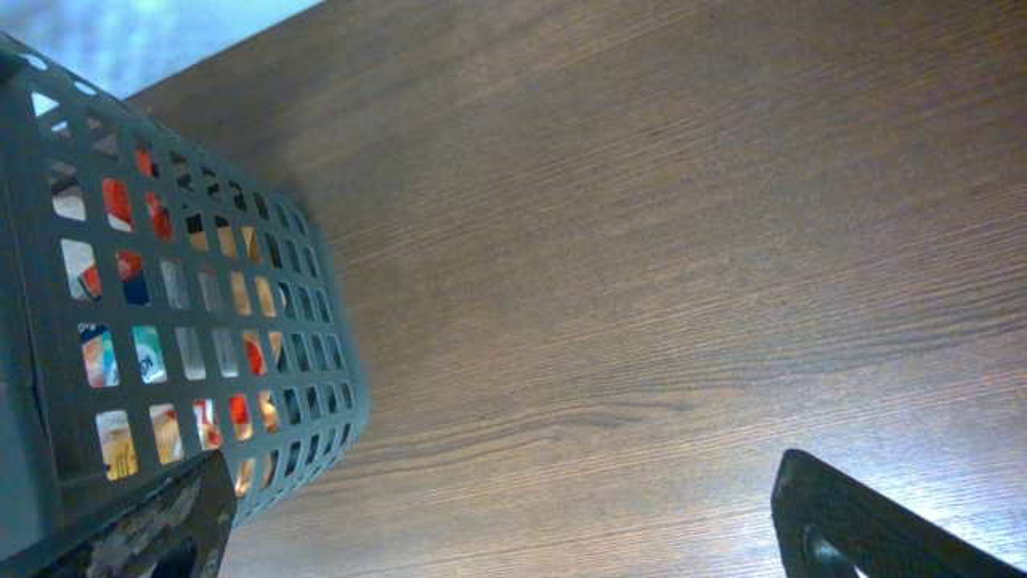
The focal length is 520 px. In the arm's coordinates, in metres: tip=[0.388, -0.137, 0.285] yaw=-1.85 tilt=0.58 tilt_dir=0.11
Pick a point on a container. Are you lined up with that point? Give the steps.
Container: pixel (161, 289)
Going straight down, the gripper lands at: (607, 376)
Error right in the picture: about -0.190 m
Error up in the picture: about 0.046 m
Picture right, in the arm's axes = (cos(yaw), sin(yaw)) = (cos(-1.85), sin(-1.85)) = (-0.276, -0.961)
Picture up, in the arm's axes = (-sin(yaw), cos(yaw)) = (0.961, -0.276)
Move = error right * picture right + error up * picture up = -0.190 * (-0.276, -0.961) + 0.046 * (0.961, -0.276) = (0.097, 0.170) m
New position = tip + move = (0.388, -0.137) + (0.097, 0.170) = (0.485, 0.033) m
Length of the move = sqrt(0.097^2 + 0.170^2) = 0.196 m
Lined up (within 0.02 m)? 0.196 >= 0.02, so no
